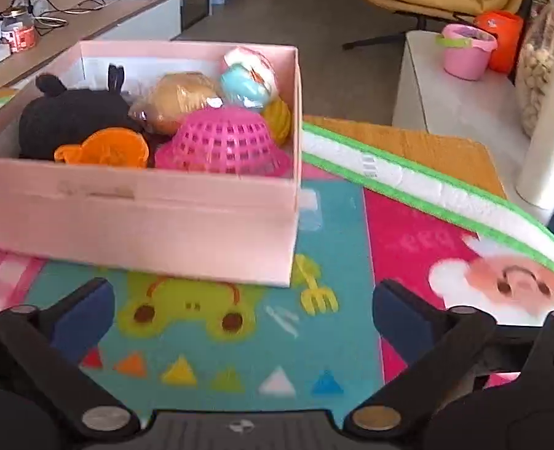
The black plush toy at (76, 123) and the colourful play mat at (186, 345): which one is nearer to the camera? The colourful play mat
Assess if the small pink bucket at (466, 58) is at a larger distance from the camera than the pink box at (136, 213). Yes
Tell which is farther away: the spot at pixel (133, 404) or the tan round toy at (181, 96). The tan round toy at (181, 96)
